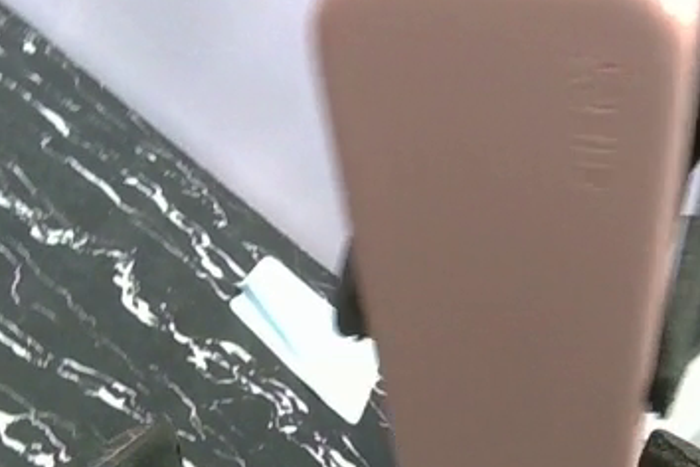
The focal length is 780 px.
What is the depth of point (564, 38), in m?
0.129
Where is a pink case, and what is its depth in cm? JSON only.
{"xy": [513, 60], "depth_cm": 13.4}
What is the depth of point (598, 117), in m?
0.136
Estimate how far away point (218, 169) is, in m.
0.766
